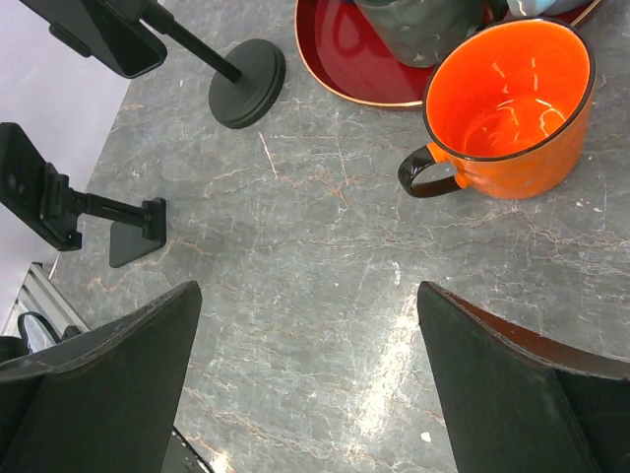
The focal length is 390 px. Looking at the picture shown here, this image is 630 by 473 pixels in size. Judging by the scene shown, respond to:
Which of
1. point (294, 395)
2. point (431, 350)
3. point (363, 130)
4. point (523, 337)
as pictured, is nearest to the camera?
point (523, 337)

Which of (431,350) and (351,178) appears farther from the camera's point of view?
(351,178)

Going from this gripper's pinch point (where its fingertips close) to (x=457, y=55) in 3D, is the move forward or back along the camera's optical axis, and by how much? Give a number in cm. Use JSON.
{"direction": "forward", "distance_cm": 8.8}

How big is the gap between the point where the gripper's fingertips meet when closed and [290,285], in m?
0.223

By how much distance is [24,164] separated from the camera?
352 mm

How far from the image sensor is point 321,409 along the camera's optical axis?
0.324 meters

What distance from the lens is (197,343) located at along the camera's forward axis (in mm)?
420

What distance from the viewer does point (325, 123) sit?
39.0cm

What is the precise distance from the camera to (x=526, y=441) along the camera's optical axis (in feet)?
0.245

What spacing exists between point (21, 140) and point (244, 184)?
0.211 m

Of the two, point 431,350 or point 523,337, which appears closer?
point 523,337

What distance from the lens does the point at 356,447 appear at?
0.985ft

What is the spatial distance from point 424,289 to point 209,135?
0.417 metres

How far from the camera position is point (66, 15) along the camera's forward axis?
319 mm

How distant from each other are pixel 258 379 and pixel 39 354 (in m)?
0.303

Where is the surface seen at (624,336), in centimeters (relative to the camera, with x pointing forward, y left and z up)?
(22.8, -18.6, -5.9)

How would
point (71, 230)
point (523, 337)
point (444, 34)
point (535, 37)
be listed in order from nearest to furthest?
point (523, 337), point (535, 37), point (444, 34), point (71, 230)

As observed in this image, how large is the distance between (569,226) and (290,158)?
0.845 feet

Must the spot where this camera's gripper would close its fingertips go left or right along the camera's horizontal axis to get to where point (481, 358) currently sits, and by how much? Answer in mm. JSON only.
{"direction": "right", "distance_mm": 43}

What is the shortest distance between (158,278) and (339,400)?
28.3cm

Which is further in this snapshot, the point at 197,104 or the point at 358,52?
the point at 197,104

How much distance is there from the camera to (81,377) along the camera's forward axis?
7.4 cm

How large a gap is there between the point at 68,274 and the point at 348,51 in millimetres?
543

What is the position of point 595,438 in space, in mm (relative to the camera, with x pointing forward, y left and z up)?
(58, -43, -31)

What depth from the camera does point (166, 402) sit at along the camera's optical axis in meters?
0.116

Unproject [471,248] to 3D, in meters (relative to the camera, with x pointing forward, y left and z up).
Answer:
(0.287, -0.118, -0.008)

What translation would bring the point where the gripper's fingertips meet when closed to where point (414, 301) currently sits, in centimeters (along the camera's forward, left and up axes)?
(15.3, -8.2, -2.9)
